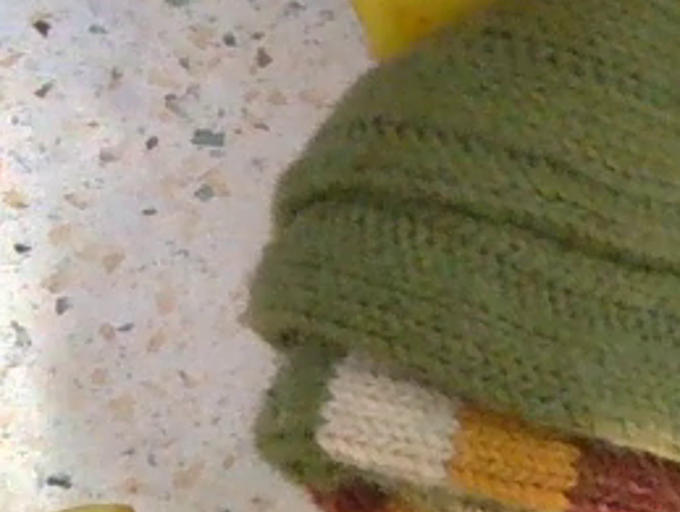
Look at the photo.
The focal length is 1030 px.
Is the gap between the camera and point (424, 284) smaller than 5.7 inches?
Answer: Yes.
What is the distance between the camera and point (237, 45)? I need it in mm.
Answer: 137 millimeters.
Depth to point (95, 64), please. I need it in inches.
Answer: 5 inches.
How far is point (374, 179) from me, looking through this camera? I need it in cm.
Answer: 9 centimeters.
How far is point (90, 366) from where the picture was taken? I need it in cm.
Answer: 13 centimeters.
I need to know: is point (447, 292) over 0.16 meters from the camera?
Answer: No.
